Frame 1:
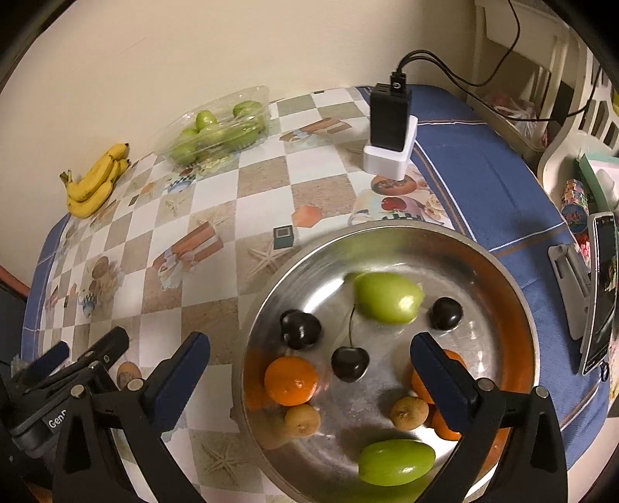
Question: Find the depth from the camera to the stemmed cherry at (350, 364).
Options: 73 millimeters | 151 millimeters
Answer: 151 millimeters

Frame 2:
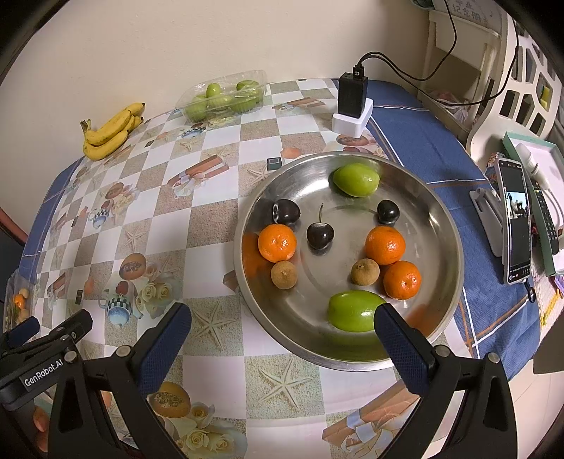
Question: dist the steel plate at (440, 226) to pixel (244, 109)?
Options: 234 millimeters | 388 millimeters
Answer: 388 millimeters

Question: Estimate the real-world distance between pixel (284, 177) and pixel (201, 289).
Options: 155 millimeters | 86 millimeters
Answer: 155 millimeters

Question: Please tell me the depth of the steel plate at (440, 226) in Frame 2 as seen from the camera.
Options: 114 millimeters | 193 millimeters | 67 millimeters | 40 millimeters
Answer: 193 millimeters

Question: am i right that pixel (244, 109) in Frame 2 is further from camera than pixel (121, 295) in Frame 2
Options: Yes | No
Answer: Yes

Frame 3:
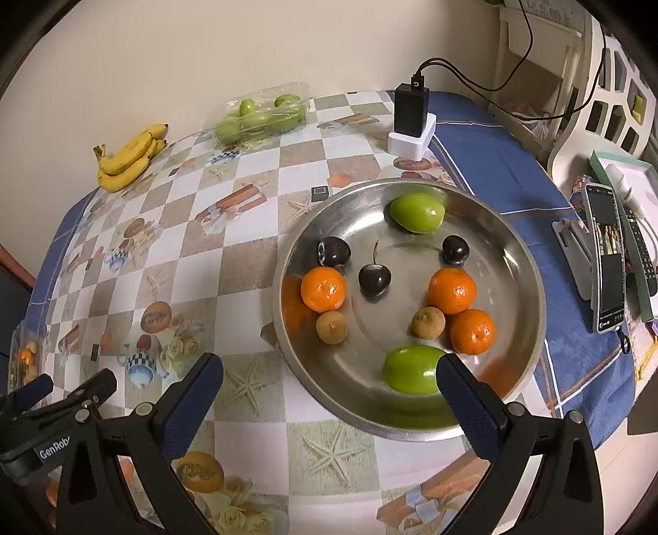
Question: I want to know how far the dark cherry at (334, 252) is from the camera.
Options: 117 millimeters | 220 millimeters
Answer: 220 millimeters

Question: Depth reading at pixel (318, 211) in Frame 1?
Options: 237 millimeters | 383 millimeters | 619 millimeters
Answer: 237 millimeters

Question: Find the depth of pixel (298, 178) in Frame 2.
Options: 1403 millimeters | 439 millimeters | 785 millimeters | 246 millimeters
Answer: 246 millimeters

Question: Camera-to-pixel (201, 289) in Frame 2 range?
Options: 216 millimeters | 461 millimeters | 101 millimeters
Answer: 216 millimeters

